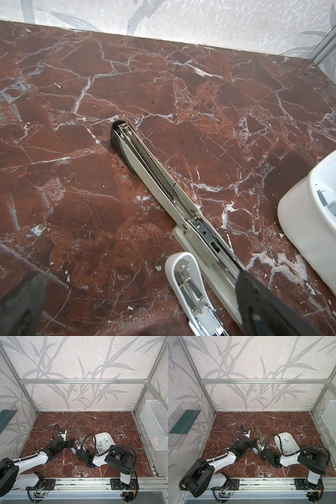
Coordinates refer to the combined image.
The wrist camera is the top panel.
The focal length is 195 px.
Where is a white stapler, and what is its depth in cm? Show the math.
Pixel: (187, 278)
Opposite edges: (183, 310), (208, 298)
Apparent span = sqrt((208 - 183)^2 + (310 - 298)^2) = 28 px
Actual span: about 2.6 cm
Distance = focal length * actual span / apparent span = 195 * 2.6 / 28 = 18.1 cm
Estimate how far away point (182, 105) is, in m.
0.33
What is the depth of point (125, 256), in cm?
19.4
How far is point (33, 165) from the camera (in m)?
0.22
